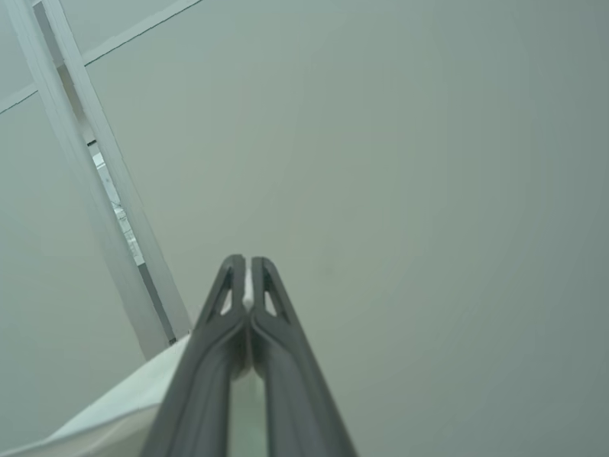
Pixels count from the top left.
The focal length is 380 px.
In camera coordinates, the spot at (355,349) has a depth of 38 cm.
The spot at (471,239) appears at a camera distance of 39 cm.
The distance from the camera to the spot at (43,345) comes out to 34 cm.
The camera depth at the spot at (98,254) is 36 cm.
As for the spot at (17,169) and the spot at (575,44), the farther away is the spot at (575,44).
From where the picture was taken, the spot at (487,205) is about 39 cm away.
